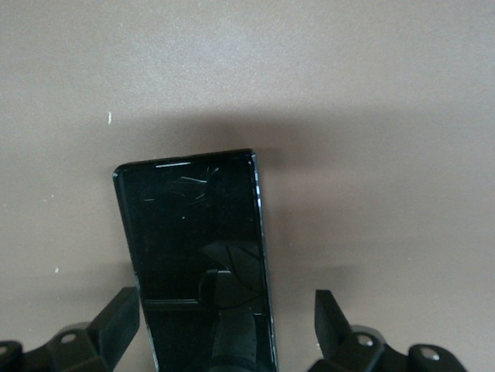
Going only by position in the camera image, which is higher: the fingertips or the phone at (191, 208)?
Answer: The phone at (191, 208).
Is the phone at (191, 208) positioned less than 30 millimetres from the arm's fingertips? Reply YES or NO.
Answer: NO.
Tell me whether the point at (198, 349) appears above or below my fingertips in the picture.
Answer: Below.
